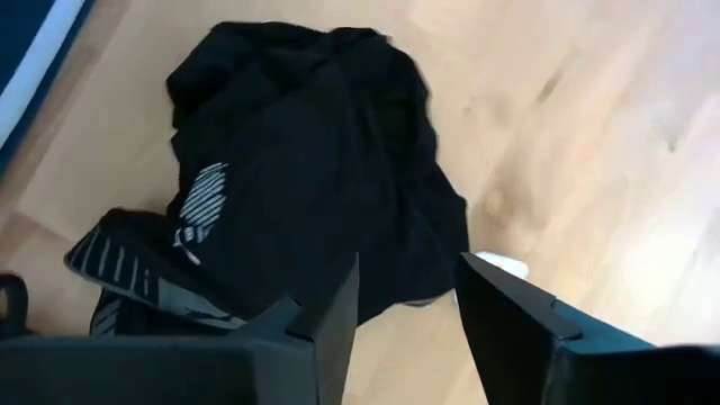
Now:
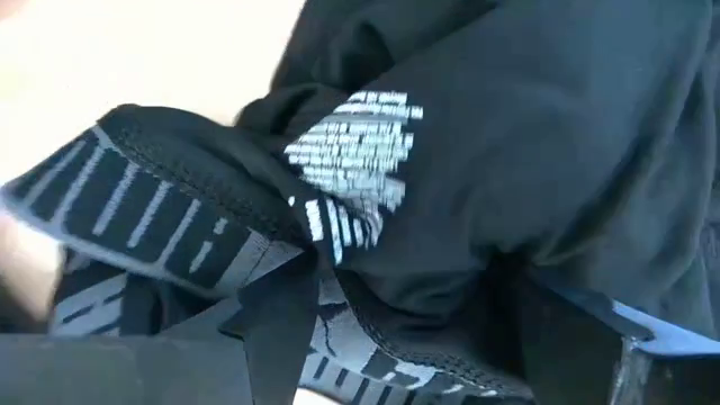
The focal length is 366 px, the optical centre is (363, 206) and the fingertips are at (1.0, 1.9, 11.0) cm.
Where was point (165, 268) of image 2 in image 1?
[135, 293]
